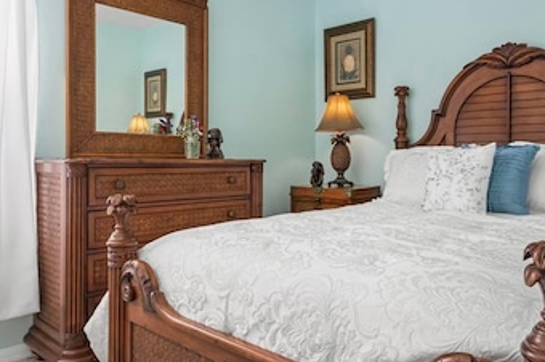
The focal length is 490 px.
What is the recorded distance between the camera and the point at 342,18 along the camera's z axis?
4011 mm

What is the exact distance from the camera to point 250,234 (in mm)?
1784

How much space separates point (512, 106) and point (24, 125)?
9.09 feet

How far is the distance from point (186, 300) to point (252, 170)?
5.16 feet

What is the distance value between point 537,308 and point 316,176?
280 cm

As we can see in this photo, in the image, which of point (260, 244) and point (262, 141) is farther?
point (262, 141)

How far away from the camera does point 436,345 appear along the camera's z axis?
1.01 meters

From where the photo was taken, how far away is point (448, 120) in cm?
324

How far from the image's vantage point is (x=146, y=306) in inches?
70.6

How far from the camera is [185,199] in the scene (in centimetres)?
280

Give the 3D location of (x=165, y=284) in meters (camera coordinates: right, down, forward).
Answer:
(-0.36, 0.35, 1.76)

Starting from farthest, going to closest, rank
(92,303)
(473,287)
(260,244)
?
(92,303) → (260,244) → (473,287)

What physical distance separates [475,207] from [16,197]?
2256mm

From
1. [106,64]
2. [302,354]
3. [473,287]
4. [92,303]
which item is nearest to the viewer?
[473,287]

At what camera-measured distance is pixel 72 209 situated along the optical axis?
7.75ft

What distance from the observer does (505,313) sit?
1.00 m

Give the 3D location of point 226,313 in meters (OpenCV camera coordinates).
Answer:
(-0.13, 0.39, 1.51)

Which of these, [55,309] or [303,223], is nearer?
[303,223]

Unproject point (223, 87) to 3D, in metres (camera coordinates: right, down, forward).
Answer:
(-0.35, -0.70, 3.62)

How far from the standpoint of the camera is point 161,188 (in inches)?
106

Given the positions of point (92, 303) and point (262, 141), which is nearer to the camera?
point (92, 303)

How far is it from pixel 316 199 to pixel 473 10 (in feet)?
5.74

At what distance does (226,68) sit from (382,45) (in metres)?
1.23
